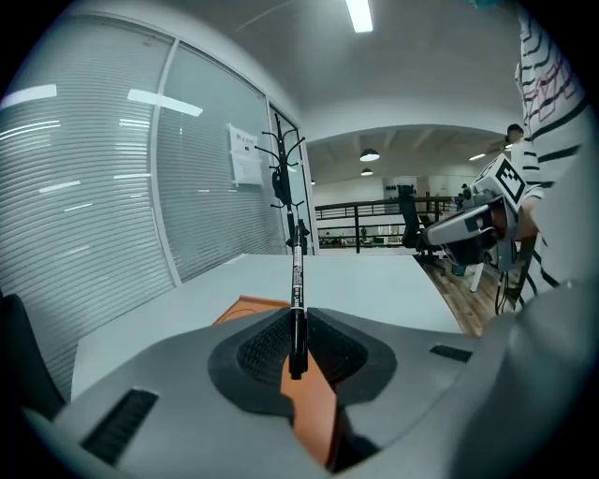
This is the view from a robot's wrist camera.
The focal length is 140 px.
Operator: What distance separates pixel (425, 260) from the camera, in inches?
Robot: I'd estimate 62.4 in.
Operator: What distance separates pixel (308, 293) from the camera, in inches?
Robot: I'd estimate 16.9 in.
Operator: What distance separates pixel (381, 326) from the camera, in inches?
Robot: I'd estimate 2.5 in.
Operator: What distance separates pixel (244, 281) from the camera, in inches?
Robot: I'd estimate 22.4 in.
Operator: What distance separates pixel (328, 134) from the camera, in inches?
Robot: I'd estimate 78.1 in.
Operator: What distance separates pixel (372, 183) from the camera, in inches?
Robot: I'd estimate 137.7 in.
